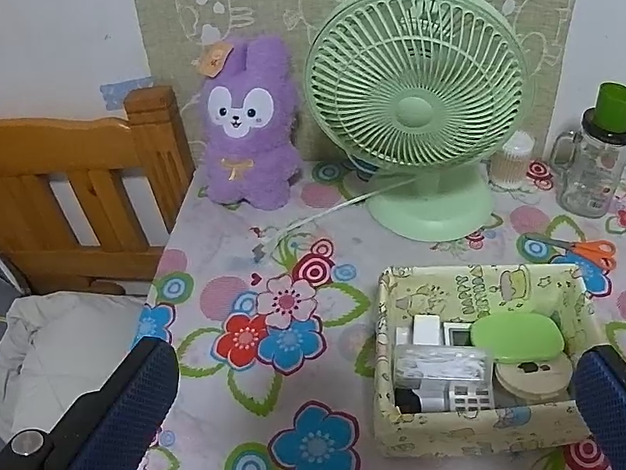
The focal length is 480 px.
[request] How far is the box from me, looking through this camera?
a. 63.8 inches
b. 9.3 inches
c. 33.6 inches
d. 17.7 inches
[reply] d
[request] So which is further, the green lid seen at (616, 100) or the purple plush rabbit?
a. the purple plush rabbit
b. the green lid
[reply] a
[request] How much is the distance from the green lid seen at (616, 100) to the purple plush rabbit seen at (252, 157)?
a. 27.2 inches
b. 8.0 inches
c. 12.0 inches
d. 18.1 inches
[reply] d
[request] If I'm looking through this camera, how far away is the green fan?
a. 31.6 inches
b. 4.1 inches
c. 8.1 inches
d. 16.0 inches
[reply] d
